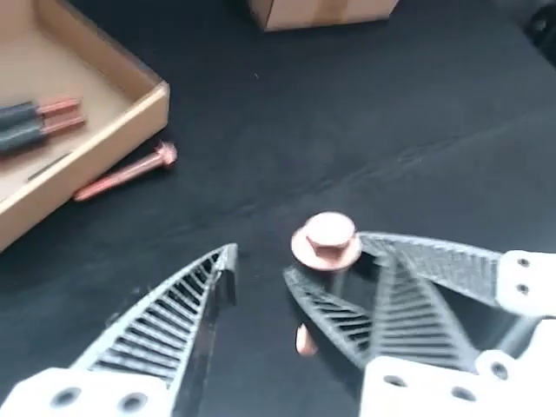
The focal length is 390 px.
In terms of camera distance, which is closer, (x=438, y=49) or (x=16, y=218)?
(x=16, y=218)

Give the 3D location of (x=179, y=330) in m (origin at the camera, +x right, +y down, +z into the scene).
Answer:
(-0.021, 0.030, 0.093)

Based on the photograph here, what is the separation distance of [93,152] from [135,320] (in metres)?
0.17

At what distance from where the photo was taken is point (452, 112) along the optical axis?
0.43 m

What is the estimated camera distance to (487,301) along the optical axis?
4.11 inches

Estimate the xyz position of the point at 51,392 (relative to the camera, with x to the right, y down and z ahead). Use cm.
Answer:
(-3.9, 3.4, 7.2)

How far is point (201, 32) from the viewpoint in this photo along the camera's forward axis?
363mm

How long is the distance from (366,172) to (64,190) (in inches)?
9.51

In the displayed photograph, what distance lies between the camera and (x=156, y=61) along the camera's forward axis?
0.33m

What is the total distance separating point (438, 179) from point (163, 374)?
356 mm

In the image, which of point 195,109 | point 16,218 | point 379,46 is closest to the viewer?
point 16,218

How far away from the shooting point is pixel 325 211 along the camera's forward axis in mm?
322

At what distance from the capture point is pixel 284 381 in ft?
0.83

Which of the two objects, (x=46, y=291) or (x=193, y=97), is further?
(x=193, y=97)

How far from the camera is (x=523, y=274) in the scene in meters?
0.11

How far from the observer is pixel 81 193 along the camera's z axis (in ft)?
0.84

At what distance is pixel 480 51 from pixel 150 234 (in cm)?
47.5

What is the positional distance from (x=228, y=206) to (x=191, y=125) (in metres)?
0.07

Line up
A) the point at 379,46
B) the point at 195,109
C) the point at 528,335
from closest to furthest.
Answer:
1. the point at 528,335
2. the point at 195,109
3. the point at 379,46

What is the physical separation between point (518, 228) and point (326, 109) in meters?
0.22

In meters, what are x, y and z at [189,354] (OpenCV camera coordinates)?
(-0.017, 0.034, 0.087)

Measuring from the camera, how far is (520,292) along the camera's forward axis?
10.2cm

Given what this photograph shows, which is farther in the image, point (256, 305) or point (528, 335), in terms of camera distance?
point (256, 305)
